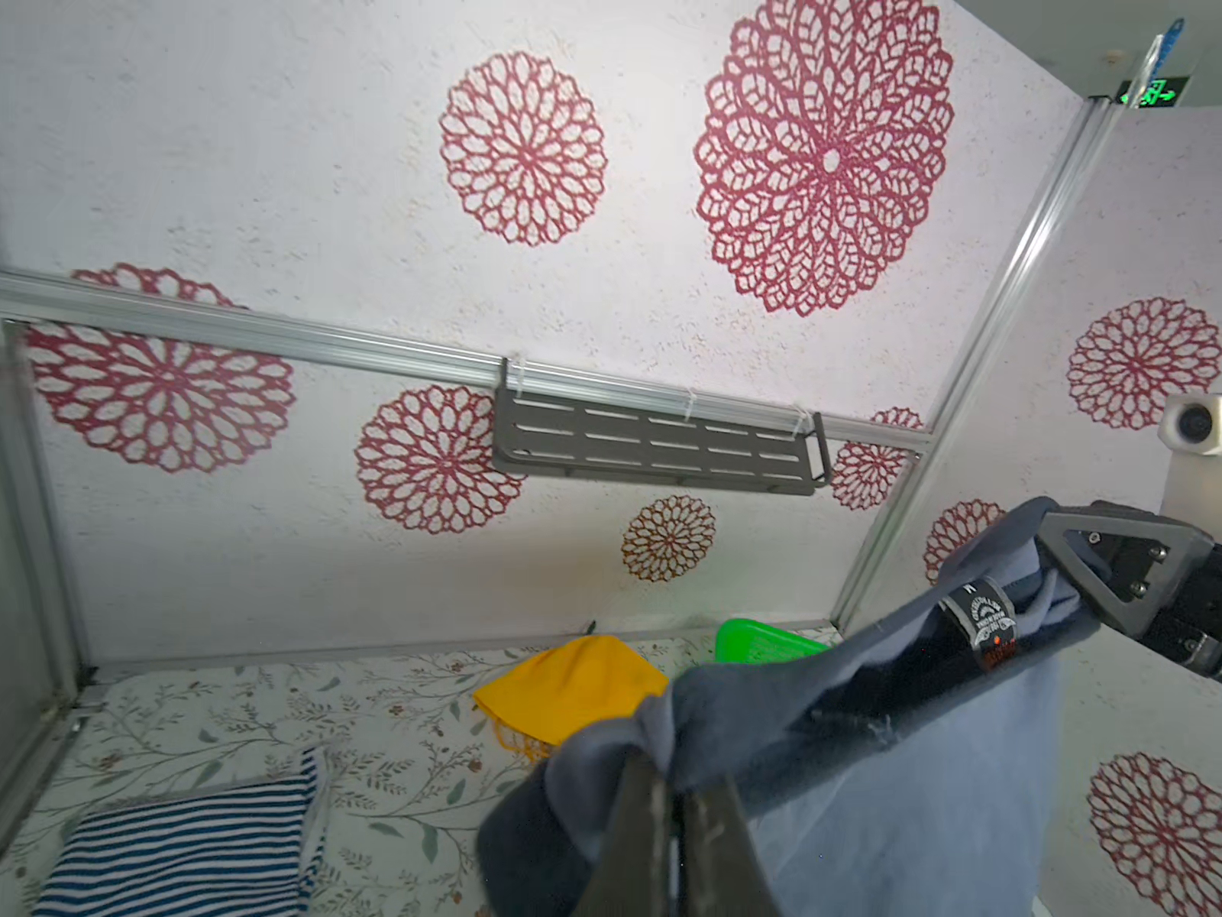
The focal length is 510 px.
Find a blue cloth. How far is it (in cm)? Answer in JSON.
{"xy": [222, 851], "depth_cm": 46.4}
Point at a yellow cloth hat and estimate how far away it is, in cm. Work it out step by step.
Pixel: (589, 679)
Edges: (495, 724), (643, 659)
Apparent size = √((643 - 495)² + (724 - 659)²) = 162 px
Actual size ≈ 22.7 cm
Distance = focal length · actual size / apparent size = 510 · 22.7 / 162 = 71.5 cm
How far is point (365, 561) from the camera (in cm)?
68.4
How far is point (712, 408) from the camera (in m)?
0.742
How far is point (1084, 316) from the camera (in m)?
0.761
